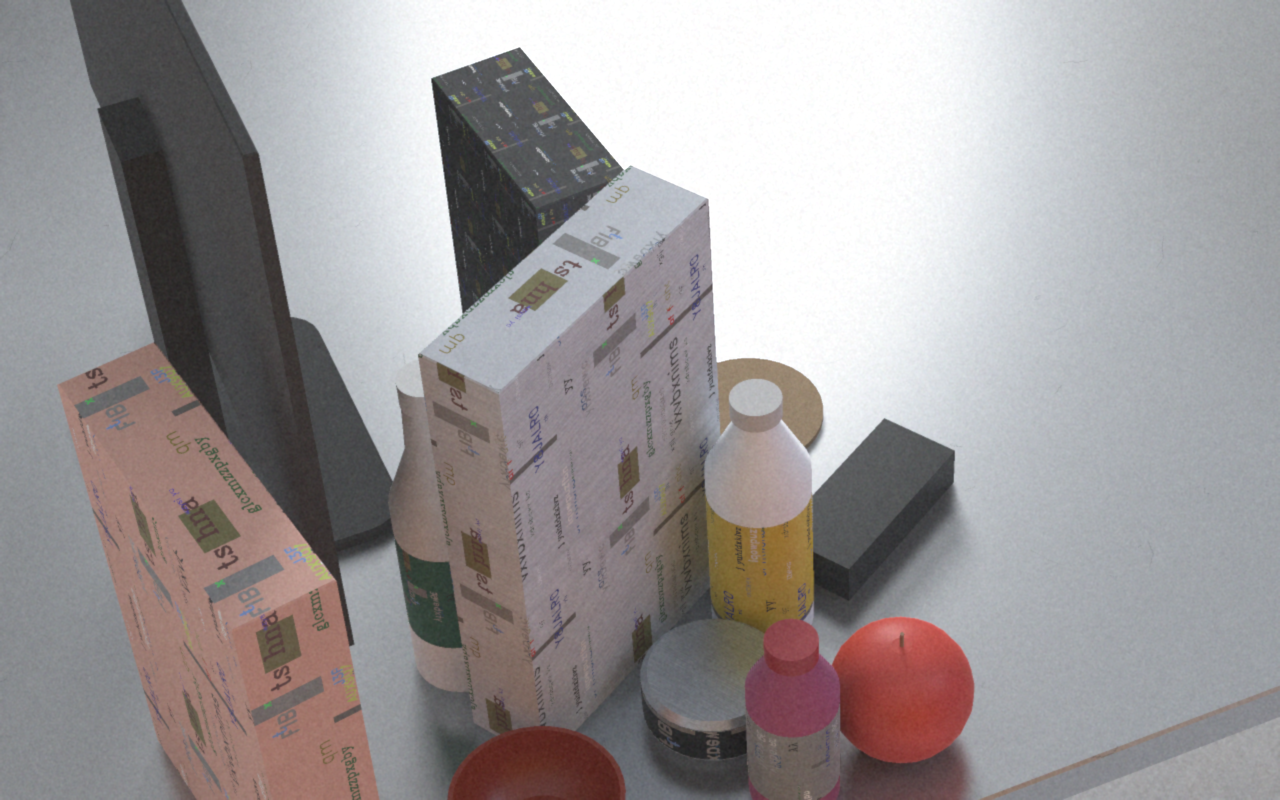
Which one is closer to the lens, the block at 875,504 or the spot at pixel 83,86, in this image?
block at 875,504
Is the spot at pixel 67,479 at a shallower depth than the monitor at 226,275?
nope
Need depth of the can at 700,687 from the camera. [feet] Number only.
5.1
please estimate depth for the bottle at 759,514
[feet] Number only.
5.0
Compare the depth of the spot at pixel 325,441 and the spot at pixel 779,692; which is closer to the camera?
spot at pixel 779,692
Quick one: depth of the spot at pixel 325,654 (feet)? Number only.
4.3
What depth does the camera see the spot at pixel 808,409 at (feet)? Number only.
5.8
